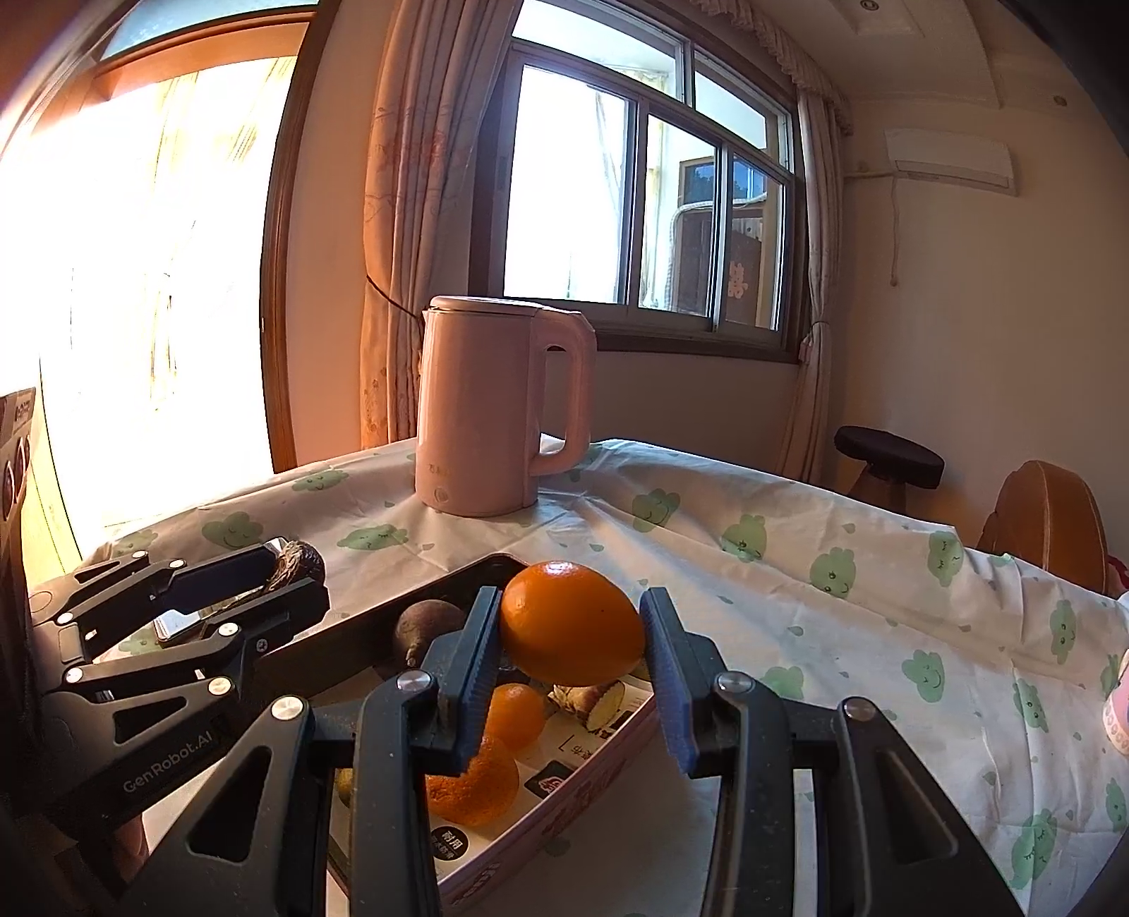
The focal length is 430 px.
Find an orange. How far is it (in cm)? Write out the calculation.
Position in the image: (572, 625)
Edge pixels: (499, 622), (642, 627)
Apparent size = √((642 − 499)² + (627 − 622)²) = 143 px
Actual size ≈ 3.6 cm
Depth = focal length × actual size ÷ apparent size = 430 × 3.6 ÷ 143 = 10.8 cm
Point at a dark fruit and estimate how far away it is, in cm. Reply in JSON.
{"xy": [300, 558], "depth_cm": 14.9}
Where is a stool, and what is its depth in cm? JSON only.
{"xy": [890, 456], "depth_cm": 152.7}
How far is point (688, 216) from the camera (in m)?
1.502
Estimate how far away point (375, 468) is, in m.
0.464
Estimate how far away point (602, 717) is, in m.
0.206
